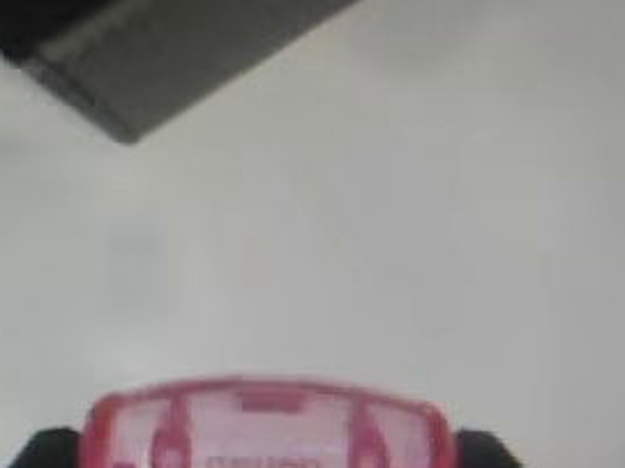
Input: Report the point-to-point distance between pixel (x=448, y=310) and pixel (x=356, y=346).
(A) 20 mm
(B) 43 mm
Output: A
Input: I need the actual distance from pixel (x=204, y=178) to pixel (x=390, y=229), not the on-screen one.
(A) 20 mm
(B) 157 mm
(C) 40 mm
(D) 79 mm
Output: C
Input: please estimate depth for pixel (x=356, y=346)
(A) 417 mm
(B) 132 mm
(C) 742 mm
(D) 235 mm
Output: D
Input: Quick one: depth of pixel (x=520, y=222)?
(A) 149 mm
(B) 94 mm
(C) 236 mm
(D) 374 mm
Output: C
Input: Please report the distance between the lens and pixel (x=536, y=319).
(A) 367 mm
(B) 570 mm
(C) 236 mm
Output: C
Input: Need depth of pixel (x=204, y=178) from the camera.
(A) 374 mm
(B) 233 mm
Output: B
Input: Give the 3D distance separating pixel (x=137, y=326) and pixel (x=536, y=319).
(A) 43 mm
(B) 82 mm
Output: B
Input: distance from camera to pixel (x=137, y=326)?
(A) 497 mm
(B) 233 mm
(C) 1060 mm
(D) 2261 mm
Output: B
